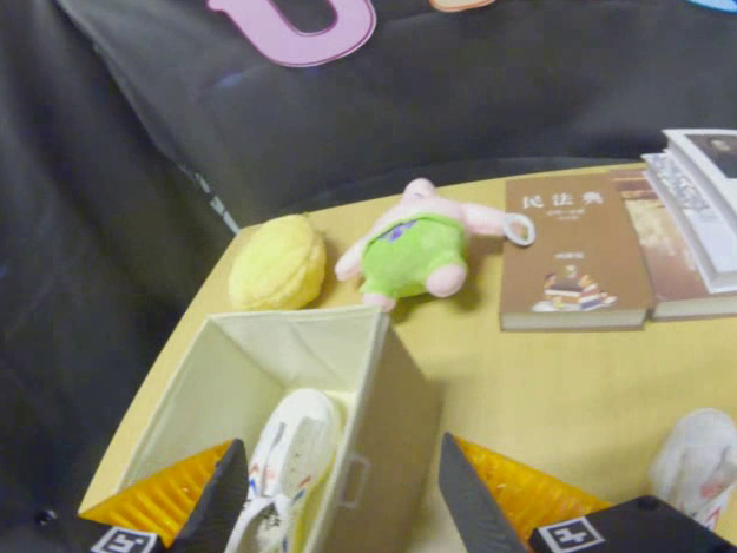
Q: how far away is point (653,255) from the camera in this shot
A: About 13.8 in from the camera.
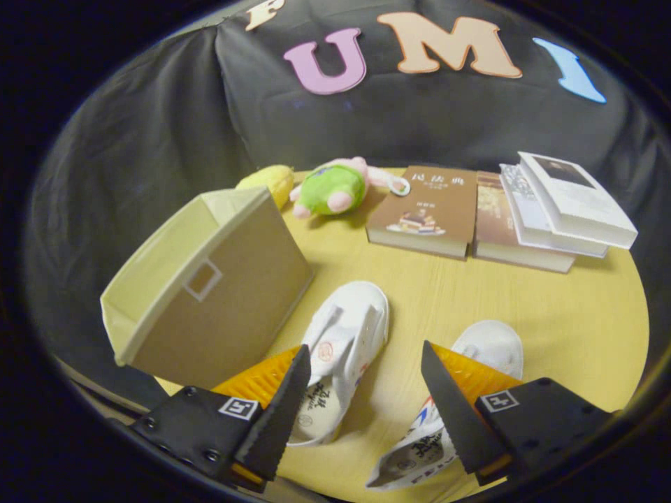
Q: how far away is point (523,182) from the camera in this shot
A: About 11.9 in from the camera.
